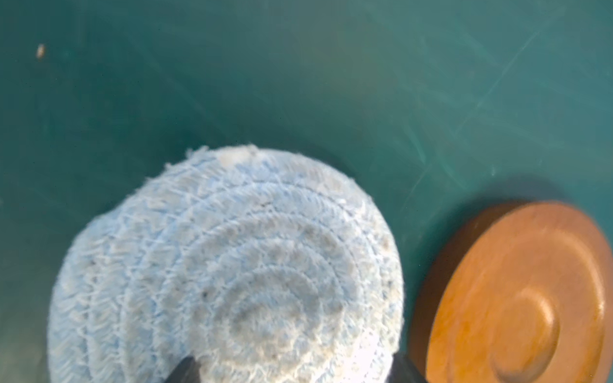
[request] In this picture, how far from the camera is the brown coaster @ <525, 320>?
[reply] 14 cm
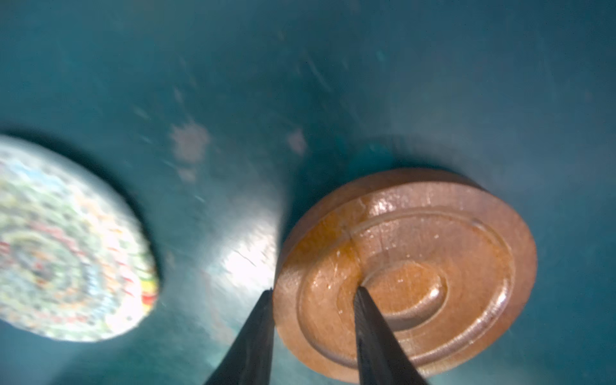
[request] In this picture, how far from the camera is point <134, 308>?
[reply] 11 cm
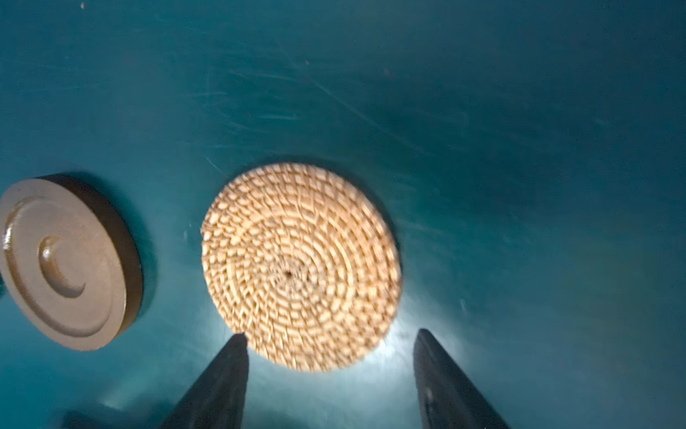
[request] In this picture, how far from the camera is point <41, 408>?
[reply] 24 cm
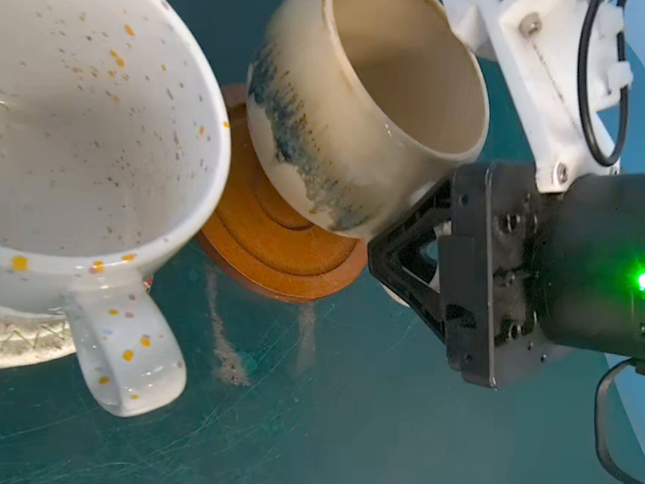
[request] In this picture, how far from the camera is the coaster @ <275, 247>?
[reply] 28 cm
